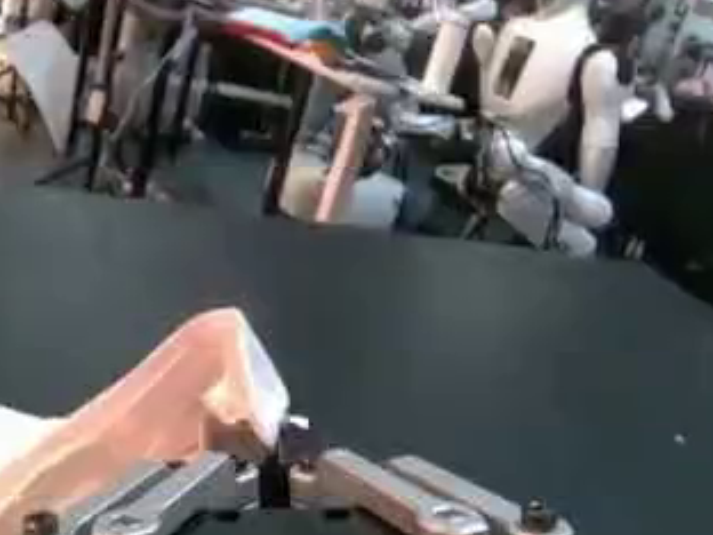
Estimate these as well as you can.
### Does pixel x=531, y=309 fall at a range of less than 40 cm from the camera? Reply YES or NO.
NO

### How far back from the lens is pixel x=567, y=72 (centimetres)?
204 cm

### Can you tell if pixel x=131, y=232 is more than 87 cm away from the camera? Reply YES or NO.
NO

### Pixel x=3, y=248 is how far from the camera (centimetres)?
47 cm

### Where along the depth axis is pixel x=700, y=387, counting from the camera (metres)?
0.62 m

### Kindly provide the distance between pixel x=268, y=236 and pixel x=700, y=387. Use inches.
14 in

